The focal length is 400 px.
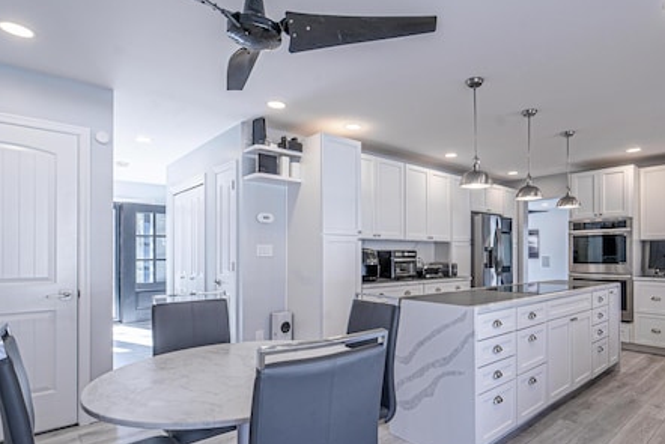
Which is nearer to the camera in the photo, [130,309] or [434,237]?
[434,237]

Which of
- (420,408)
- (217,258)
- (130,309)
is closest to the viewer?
(420,408)

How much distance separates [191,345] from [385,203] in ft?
8.96

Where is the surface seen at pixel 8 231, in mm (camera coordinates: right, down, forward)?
(-2158, 85, 3058)

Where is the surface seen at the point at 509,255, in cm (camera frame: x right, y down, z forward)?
(274, 52, 588)

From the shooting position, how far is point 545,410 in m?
2.74

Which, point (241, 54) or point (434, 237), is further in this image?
point (434, 237)

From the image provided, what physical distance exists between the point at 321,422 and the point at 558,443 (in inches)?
86.2

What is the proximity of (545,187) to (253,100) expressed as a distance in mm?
4703

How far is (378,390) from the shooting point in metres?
1.18

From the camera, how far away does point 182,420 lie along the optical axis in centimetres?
125

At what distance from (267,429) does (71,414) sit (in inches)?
113

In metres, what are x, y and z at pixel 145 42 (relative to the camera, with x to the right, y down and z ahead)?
(-1.09, -1.05, 2.70)

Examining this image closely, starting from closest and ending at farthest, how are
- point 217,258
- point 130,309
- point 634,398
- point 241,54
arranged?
point 241,54 → point 634,398 → point 217,258 → point 130,309

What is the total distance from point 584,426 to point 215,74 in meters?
3.63

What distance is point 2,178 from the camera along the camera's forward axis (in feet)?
10.1

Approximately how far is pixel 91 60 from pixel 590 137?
14.8ft

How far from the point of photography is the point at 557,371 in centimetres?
276

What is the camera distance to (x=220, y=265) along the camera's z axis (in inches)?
169

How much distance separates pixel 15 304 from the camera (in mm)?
3031

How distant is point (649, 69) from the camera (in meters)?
2.60

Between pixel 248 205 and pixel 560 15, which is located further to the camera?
pixel 248 205

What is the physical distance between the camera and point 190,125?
429 cm
